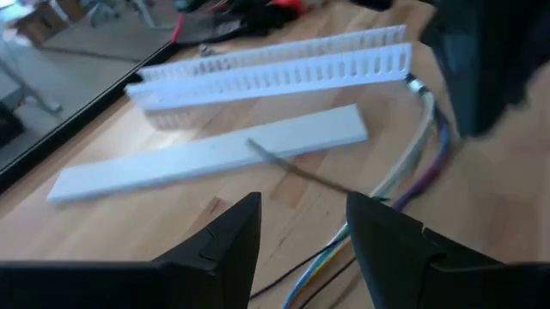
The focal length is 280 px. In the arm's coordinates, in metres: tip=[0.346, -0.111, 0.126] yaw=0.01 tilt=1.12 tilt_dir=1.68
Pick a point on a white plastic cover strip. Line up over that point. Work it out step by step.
White plastic cover strip: at (327, 129)
Spot straight below the gripper: (328, 305)
Gap right in the image: about 0.023 m
Gap up in the image: about 0.177 m
Image right, in the arm's axes = (cos(yaw), sin(yaw)) = (cos(0.01), sin(0.01)) = (1.000, 0.010)
Image up, in the arm's axes = (-sin(yaw), cos(yaw)) = (-0.010, 1.000)
Move = gap right * image right + gap up * image up = 0.023 * (1.000, 0.010) + 0.177 * (-0.010, 1.000) = (0.021, 0.177) m
New position = tip + move = (0.346, -0.111) + (0.021, 0.177) = (0.367, 0.066) m
Length of the move = sqrt(0.021^2 + 0.177^2) = 0.178 m
Already lined up (within 0.02 m)? 0.178 >= 0.02, so no
